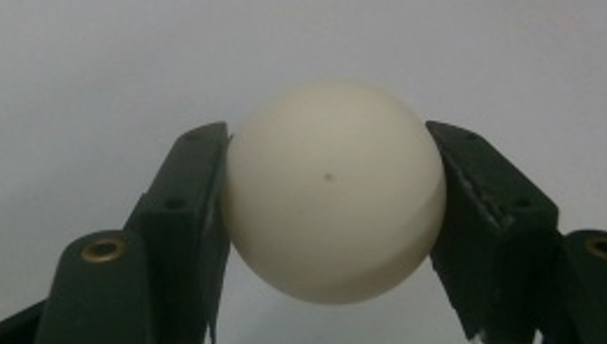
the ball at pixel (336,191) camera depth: 6.6cm.
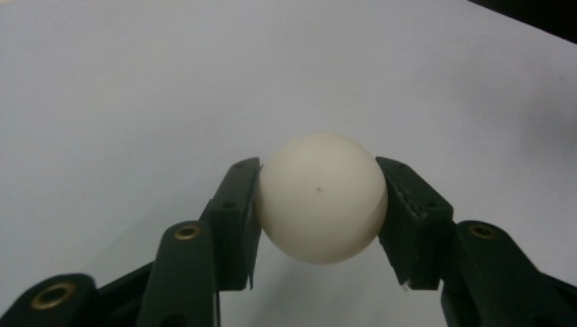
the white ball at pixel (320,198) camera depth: 6.4cm.
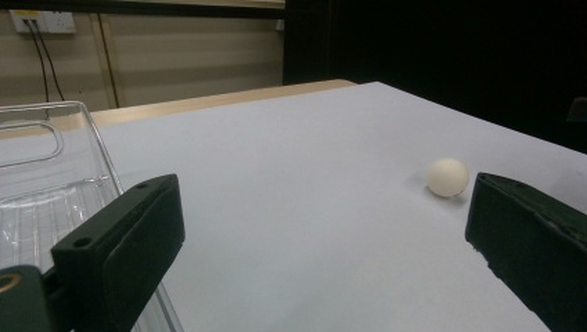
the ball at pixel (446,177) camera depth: 28.8cm.
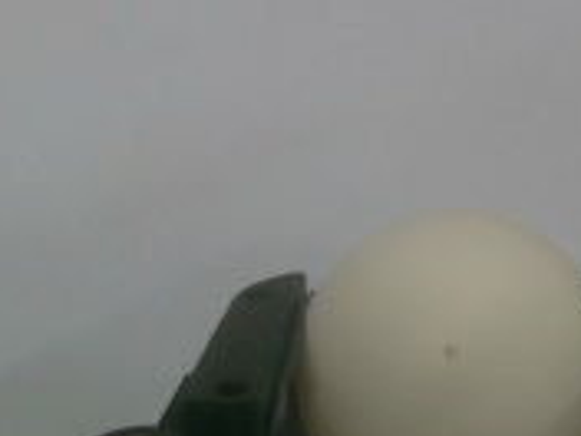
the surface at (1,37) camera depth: 28.0cm.
